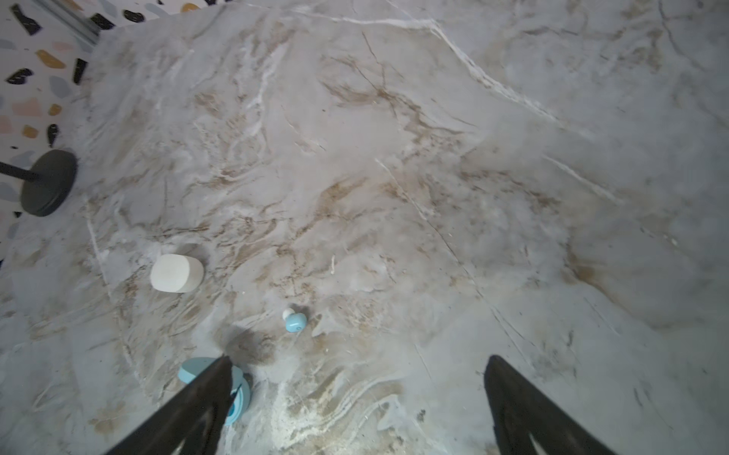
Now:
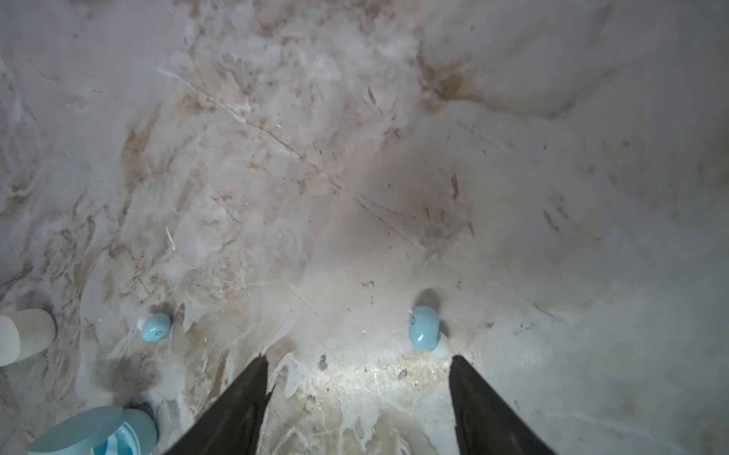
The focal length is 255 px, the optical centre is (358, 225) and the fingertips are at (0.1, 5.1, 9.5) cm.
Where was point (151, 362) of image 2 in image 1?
[271, 344]
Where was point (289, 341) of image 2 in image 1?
[399, 385]
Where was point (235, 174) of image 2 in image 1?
[404, 248]
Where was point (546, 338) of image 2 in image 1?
out of view
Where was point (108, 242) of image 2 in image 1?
[280, 242]
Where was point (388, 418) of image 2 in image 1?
out of view
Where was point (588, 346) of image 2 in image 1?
out of view
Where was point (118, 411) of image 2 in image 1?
[240, 372]
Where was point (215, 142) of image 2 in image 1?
[398, 221]
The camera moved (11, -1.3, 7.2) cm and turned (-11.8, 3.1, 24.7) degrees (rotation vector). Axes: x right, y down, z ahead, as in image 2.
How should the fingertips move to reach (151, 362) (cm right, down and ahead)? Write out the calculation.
Same point in image 1: (271, 344)
Lens distortion: small
Without the rotation = (271, 344) rotated by (11.8, -3.1, -24.7) degrees = (307, 313)
Parallax in x = 307 - 151 = 156 px
Pixels from centre = 307 - 358 = -51 px
Depth = (focal length * move right - pixels from centre * move ahead) / parallax = (255 * 11 - (-51) * 7.2) / 156 = (2805 - (-367.2)) / 156 = 3172.2 / 156 = 20.3 cm
Right of the camera: about -16.6 cm
Down from the camera: about 10.2 cm
Offset = (right, down, depth) - fingertips = (-16.6, 10.2, 20.3) - (0.1, 5.1, 9.5) = (-16.7, 5.1, 10.8) cm
Between the fingers? no
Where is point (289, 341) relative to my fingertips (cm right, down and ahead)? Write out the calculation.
Same point in image 1: (399, 385)
Lens distortion: small
Without the rotation = (399, 385) rotated by (11.8, -3.1, -24.7) degrees = (429, 295)
Parallax in x = 429 - 289 = 140 px
Pixels from centre = 429 - 358 = 71 px
Depth = (focal length * move right - pixels from centre * move ahead) / parallax = (255 * 11 - 71 * 7.2) / 140 = (2805 - 511.2) / 140 = 2293.8 / 140 = 16.4 cm
Right of the camera: about -4.4 cm
Down from the camera: about 6.9 cm
Offset = (right, down, depth) - fingertips = (-4.4, 6.9, 16.4) - (0.1, 5.1, 9.5) = (-4.5, 1.8, 6.9) cm
Between the fingers? no
